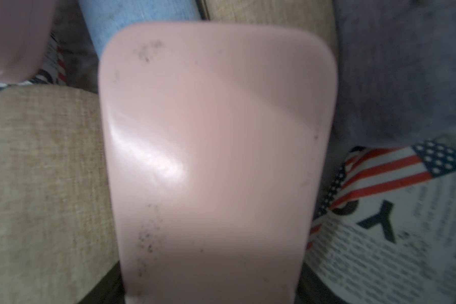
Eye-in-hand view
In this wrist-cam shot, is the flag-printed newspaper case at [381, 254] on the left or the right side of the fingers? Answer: right
